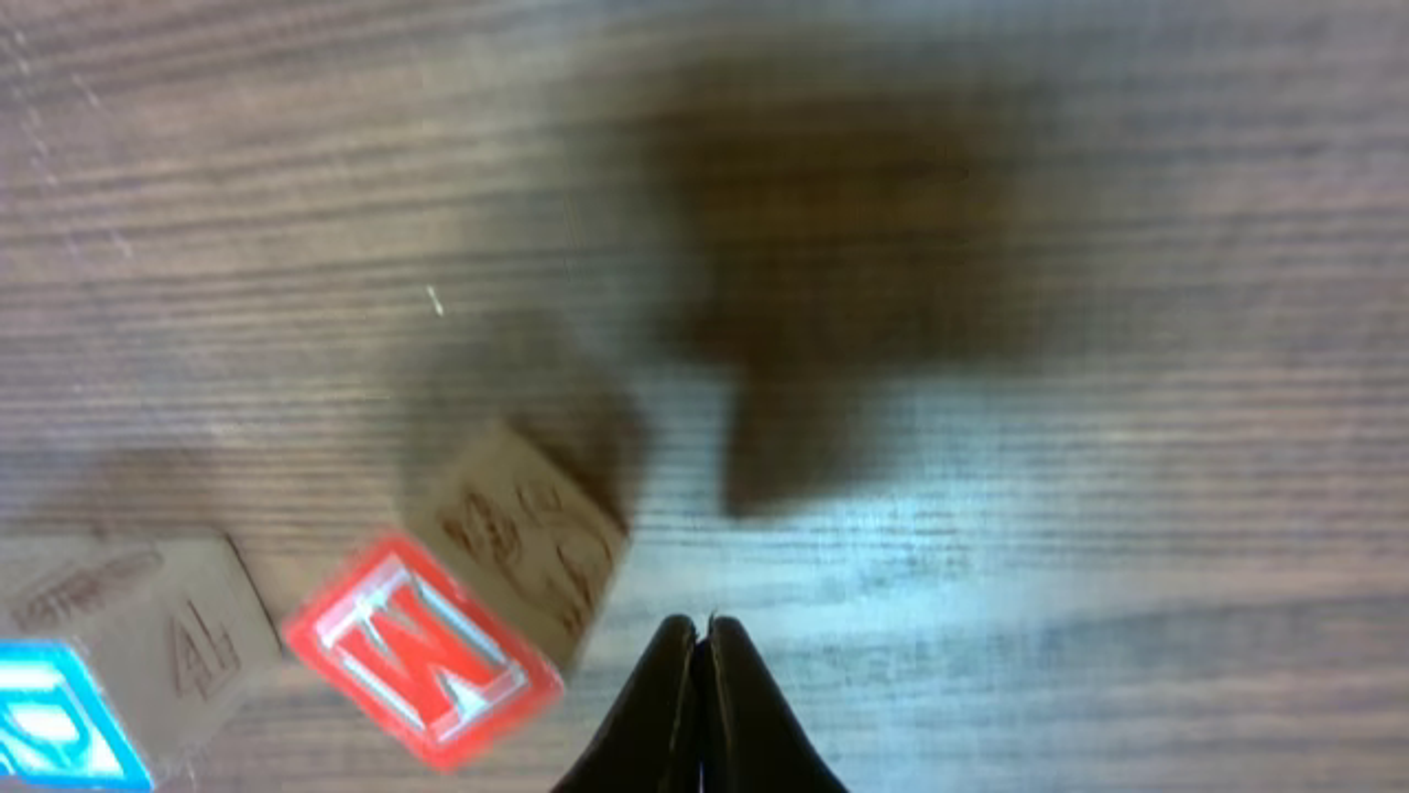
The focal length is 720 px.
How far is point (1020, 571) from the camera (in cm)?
10.6
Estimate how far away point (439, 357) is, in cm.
11.0
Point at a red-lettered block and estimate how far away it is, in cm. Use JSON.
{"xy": [443, 628], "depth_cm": 9.4}
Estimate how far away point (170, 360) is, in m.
0.120
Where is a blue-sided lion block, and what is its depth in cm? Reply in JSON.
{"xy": [139, 646], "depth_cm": 11.6}
